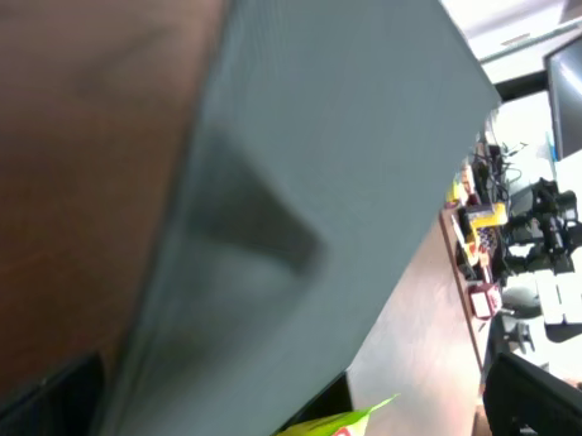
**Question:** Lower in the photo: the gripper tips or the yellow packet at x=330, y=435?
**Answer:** The yellow packet at x=330, y=435

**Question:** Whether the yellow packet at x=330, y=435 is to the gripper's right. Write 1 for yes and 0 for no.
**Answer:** 1

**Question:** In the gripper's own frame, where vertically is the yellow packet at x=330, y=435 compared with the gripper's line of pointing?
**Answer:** 11.7cm down

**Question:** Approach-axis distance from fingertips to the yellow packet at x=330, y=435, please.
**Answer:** Around 7.2cm

